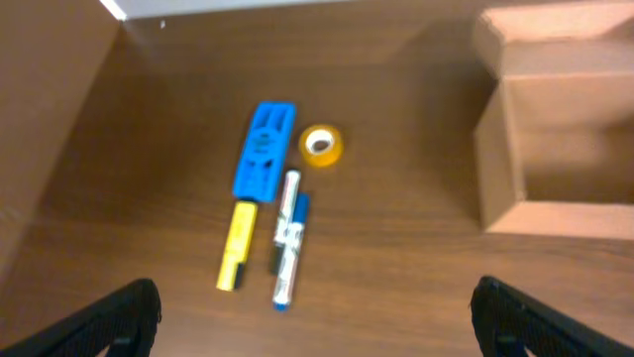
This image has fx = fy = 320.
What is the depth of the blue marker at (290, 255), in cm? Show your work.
True size ≈ 14.1 cm
Opposite edges: (279, 310), (303, 194)
Apparent size = √((303 − 279)² + (310 − 194)²) = 118 px
Distance from the camera = focal length × true size / apparent size = 320 × 14.1 / 118 = 38.2 cm
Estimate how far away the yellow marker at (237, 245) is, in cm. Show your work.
True size ≈ 11.0 cm
Opposite edges: (227, 291), (247, 203)
Apparent size = √((247 − 227)² + (291 − 203)²) = 90 px
Distance from the camera = focal length × true size / apparent size = 320 × 11.0 / 90 = 39.1 cm
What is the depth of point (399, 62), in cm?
48.3
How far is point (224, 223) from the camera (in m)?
0.432
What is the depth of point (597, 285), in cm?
32.1
